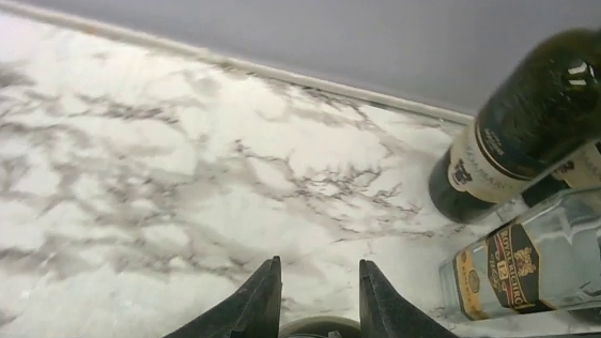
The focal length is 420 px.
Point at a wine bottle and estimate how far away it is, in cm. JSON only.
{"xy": [570, 91], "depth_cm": 24.8}
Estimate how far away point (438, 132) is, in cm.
46.2
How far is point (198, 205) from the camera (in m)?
0.396
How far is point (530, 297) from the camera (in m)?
0.261
